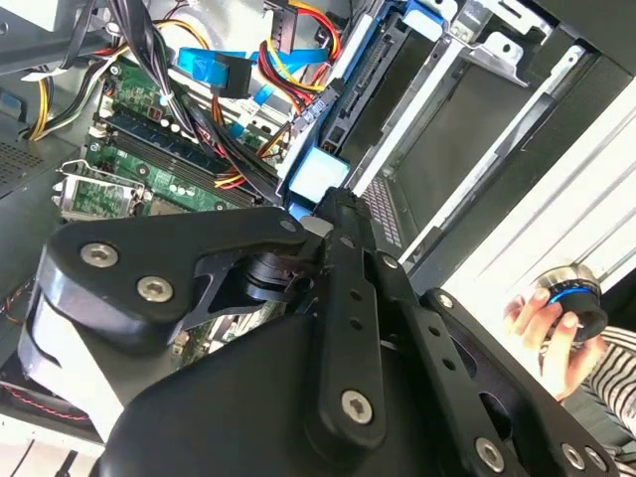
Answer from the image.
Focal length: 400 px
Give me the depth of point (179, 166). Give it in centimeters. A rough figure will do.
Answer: Approx. 34 cm.
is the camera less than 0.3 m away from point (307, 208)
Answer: Yep.
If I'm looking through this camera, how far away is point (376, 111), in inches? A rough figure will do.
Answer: Approx. 7 in.
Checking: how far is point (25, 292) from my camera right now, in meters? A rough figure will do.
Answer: Approx. 0.38 m.
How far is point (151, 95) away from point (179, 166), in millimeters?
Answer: Approx. 60 mm.
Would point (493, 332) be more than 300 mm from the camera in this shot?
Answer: Yep.
